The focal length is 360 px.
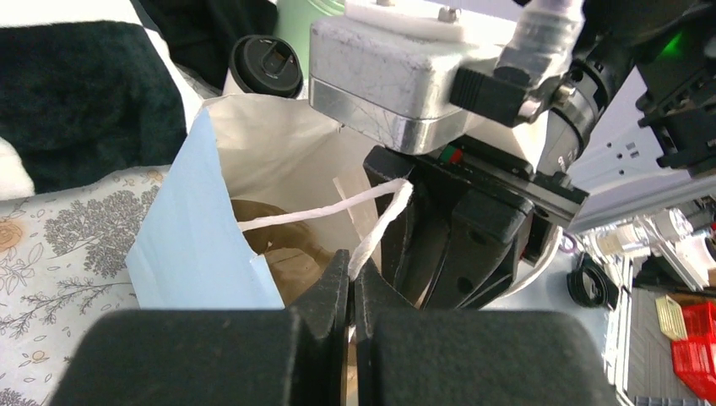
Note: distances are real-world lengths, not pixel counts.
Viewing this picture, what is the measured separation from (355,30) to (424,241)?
0.103m

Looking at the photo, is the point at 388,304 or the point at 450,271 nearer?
the point at 388,304

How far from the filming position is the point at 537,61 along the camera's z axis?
0.249ft

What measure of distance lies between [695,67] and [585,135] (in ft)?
0.196

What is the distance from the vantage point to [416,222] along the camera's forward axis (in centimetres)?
16.0

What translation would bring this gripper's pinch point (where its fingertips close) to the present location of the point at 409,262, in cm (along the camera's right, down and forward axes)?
(2.6, 0.8, 2.2)

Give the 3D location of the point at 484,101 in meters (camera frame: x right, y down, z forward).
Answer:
(0.028, -0.024, 0.082)

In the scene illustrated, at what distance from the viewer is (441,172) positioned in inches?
5.27

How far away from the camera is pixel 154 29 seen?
0.383 metres

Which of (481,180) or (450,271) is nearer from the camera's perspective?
(481,180)

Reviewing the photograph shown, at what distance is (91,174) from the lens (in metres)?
0.351

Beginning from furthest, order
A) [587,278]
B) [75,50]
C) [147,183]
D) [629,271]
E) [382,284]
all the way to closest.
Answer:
[629,271] > [587,278] > [147,183] > [75,50] > [382,284]

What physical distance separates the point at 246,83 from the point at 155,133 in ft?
0.360

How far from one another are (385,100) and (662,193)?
0.852 m

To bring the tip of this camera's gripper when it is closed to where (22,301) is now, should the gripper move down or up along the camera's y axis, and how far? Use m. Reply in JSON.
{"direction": "down", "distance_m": 0.066}

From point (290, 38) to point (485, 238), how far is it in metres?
0.503

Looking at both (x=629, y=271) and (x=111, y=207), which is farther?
(x=629, y=271)

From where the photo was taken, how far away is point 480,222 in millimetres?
122

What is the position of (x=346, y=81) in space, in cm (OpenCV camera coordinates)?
(-0.3, -3.1, 9.1)

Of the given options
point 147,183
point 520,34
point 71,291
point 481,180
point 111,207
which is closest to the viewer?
point 520,34

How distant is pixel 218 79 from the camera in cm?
49.8

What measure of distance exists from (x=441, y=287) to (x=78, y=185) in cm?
36.6

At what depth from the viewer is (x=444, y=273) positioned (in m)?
0.153

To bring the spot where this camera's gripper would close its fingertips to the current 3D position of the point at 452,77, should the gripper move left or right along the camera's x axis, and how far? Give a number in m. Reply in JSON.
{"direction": "right", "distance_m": 0.023}

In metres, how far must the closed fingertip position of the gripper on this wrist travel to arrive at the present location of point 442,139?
0.072

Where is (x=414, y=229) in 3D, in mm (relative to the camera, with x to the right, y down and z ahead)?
(25, 10, 162)

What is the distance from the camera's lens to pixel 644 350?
2.541 m
